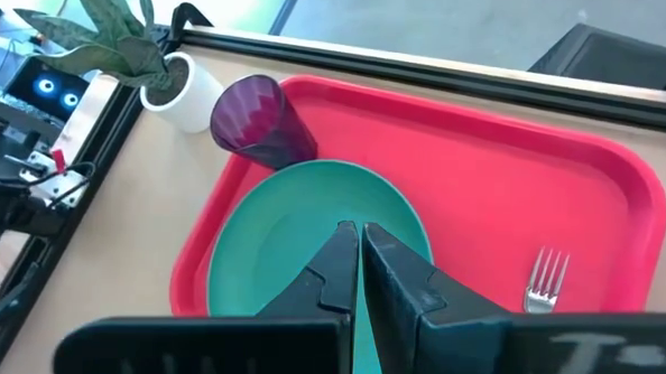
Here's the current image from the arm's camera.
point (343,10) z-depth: 1.826 m
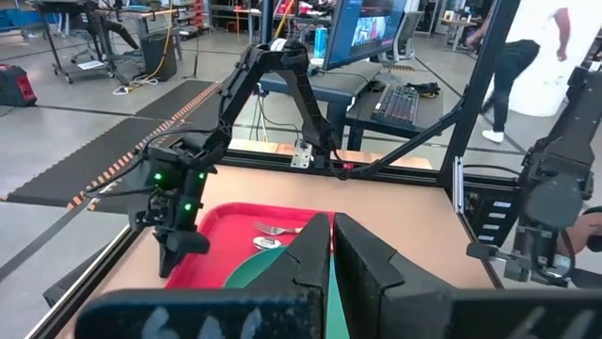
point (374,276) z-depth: 0.063 m
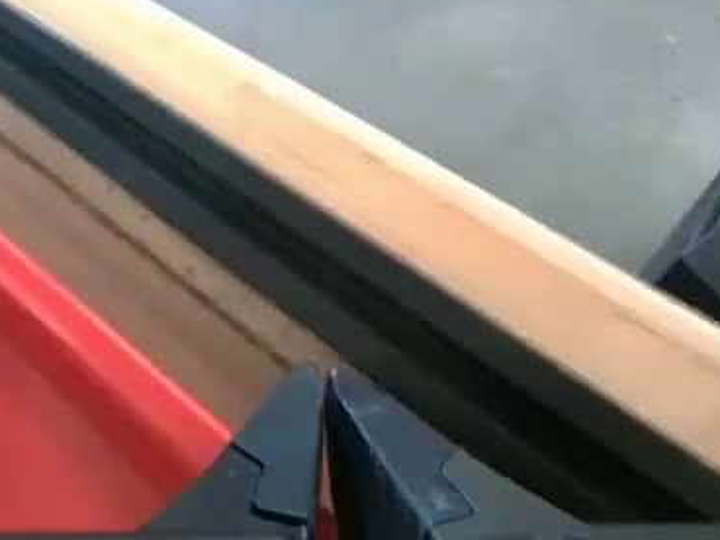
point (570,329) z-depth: 0.124 m
